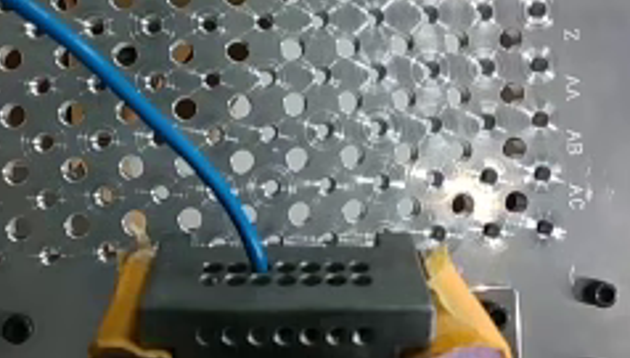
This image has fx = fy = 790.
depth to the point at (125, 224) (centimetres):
28
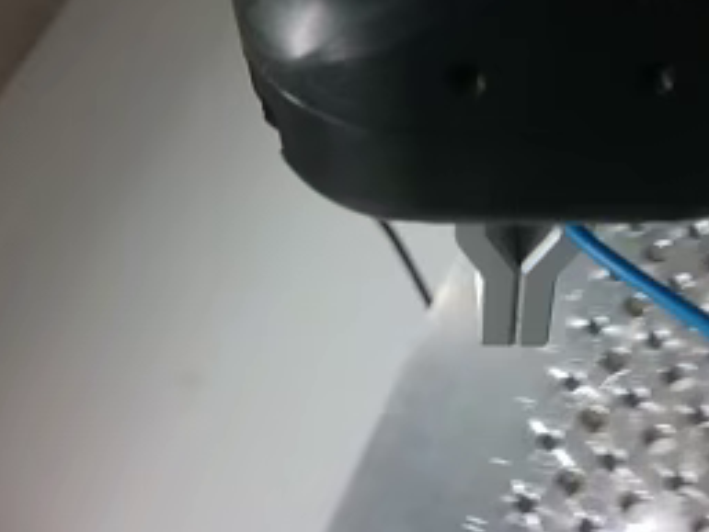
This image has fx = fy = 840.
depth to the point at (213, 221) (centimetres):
157
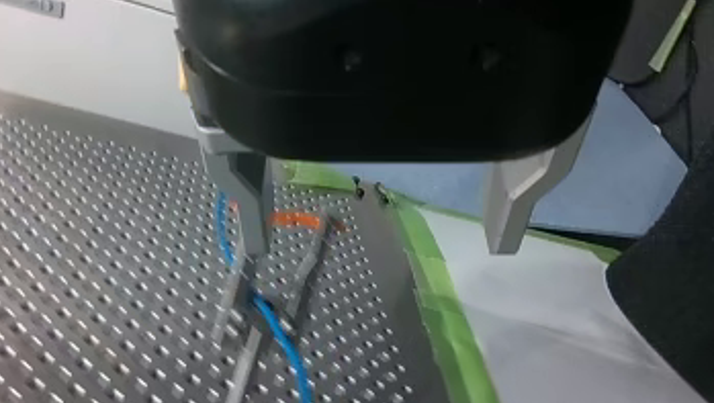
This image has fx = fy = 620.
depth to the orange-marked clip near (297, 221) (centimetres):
58
